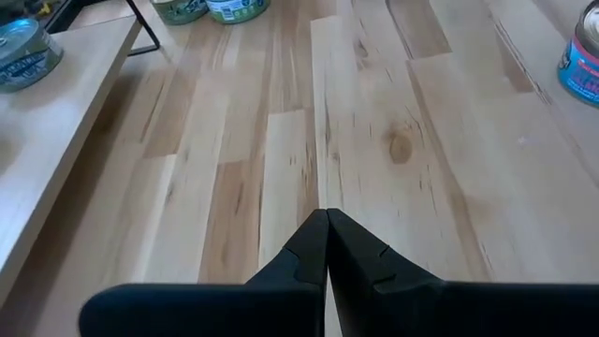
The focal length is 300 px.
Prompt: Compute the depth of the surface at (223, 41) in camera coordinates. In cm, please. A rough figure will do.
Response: 37

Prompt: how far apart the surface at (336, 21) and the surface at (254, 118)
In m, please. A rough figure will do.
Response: 0.16

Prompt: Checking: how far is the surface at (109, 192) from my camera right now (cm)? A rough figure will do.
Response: 27

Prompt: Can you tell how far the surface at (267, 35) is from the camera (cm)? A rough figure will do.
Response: 36

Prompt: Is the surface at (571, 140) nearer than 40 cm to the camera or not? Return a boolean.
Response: true

